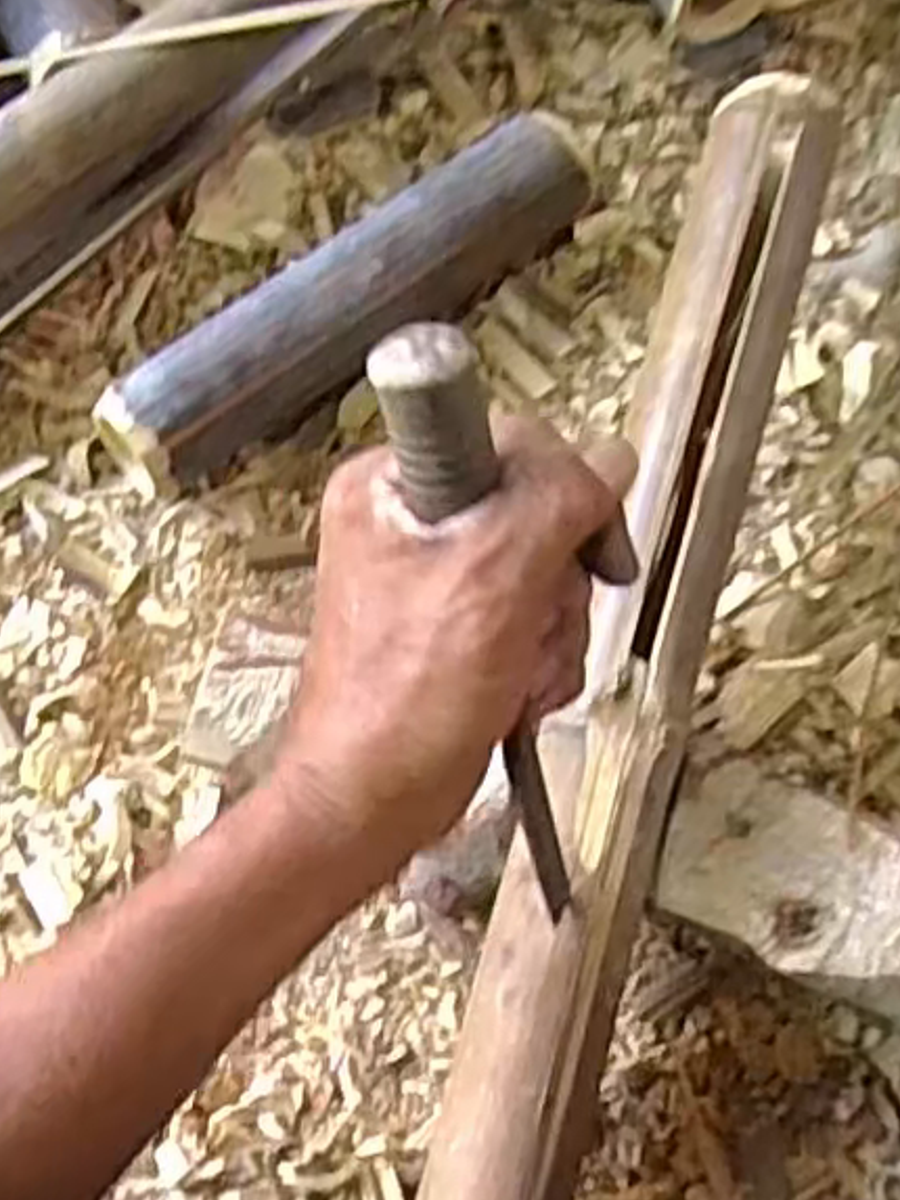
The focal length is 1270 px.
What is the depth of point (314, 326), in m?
0.566
